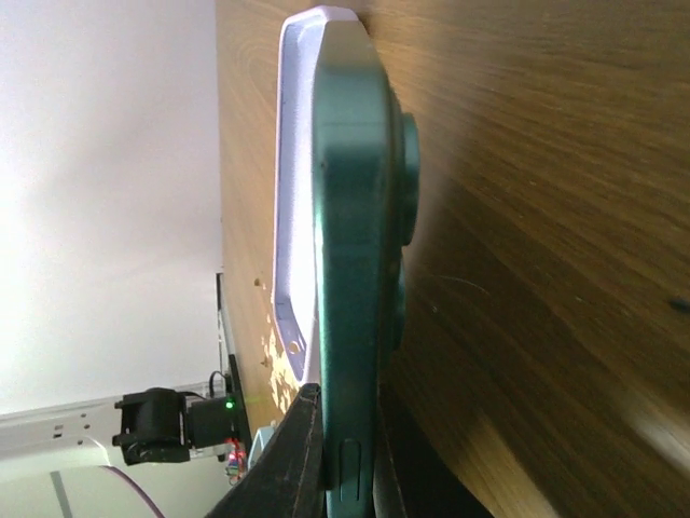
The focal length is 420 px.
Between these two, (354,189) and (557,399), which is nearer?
(354,189)

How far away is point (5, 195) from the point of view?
0.629 metres

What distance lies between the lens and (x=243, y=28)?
355 millimetres

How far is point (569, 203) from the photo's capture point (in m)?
0.067

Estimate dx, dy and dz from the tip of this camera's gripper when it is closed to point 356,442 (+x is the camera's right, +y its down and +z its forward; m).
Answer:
(0.001, -0.003, -0.026)

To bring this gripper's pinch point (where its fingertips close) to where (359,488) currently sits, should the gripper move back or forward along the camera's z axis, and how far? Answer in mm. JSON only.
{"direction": "back", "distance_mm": 21}

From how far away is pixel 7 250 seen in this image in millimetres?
669

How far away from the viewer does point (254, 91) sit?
322mm

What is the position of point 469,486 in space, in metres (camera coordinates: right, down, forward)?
(0.029, 0.053, 0.099)

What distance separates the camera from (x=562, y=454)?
72 millimetres

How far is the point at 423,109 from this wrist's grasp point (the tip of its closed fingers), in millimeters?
74

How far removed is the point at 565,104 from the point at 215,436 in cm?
59.0

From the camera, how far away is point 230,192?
0.545 metres

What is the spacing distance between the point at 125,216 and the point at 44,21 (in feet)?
0.942

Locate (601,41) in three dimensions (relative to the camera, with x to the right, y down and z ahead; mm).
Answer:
(37, -32, 60)

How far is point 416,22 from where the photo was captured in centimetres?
10.5

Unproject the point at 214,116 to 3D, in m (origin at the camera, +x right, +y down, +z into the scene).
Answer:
(-0.211, -0.230, 0.669)

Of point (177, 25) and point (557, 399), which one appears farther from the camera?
point (177, 25)

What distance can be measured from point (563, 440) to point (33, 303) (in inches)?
34.50

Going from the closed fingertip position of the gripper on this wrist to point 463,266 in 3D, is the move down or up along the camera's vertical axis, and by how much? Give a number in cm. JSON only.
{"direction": "up", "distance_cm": 3.2}

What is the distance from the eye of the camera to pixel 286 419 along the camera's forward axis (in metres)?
0.074

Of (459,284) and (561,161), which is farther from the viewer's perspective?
(459,284)

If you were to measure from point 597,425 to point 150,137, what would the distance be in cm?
71.8

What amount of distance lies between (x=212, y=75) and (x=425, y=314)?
0.646m

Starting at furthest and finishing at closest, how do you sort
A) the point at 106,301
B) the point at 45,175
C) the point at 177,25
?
the point at 106,301
the point at 45,175
the point at 177,25

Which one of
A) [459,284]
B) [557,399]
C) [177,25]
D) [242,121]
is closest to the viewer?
[557,399]

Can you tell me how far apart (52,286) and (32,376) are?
209 mm
